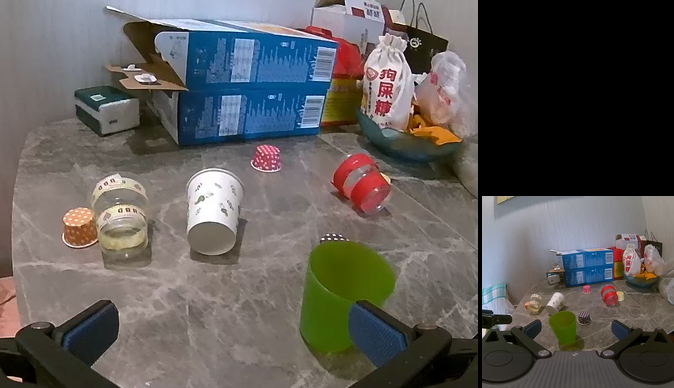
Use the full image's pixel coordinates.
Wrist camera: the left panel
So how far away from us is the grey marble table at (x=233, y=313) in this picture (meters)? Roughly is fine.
I'd say 0.32 meters.
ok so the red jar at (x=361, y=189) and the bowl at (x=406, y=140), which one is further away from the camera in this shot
The farther one is the bowl.
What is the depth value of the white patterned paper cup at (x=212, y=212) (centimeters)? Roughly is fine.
Its depth is about 36 centimeters.
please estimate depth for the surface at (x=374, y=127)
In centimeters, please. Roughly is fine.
About 64 centimeters from the camera.
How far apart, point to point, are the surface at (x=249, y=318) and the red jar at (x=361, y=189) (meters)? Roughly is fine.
Close to 0.25 meters.
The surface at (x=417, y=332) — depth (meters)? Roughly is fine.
Looks like 0.09 meters.
